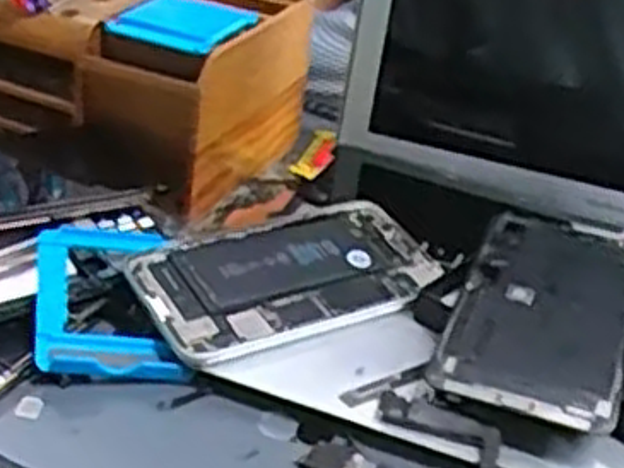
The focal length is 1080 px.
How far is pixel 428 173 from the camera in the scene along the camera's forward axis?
2.122ft

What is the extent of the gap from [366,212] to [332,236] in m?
0.03

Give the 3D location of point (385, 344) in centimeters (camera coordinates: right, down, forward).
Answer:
(3.2, 4.9, 48.8)

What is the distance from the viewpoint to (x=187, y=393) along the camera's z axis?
18.10 inches

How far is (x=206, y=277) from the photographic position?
0.50m

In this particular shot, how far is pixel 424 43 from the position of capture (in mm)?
1124

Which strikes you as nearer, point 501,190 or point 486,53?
point 501,190

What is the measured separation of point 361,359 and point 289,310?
42 mm

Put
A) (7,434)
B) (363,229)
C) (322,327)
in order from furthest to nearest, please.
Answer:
(363,229) > (322,327) > (7,434)

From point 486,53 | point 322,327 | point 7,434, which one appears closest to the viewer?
point 7,434

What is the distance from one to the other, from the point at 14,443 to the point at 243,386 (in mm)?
100

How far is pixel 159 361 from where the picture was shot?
0.47 meters

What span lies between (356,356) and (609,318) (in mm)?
113

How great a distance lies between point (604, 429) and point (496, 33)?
2.781 feet

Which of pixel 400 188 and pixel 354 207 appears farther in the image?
pixel 400 188

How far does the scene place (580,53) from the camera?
1.21 meters

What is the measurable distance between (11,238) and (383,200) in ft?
0.82

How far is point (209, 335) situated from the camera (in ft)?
1.55

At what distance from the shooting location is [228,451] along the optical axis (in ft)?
1.42

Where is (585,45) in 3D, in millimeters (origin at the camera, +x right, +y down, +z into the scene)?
(294, -206, 1210)

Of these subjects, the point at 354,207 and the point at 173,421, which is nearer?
the point at 173,421

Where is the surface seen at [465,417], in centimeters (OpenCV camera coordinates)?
(6.1, 7.3, 44.5)

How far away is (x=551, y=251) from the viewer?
53.4 cm
